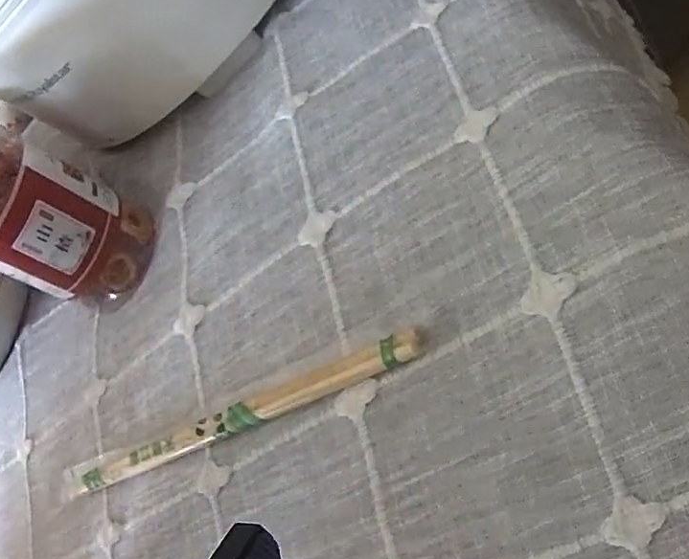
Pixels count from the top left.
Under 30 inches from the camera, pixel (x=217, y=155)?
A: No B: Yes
B
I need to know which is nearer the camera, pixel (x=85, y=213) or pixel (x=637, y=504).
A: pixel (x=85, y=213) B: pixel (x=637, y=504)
B
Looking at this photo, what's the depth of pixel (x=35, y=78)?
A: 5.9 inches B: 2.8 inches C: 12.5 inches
C
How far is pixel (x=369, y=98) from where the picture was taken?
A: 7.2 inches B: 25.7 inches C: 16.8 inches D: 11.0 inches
D
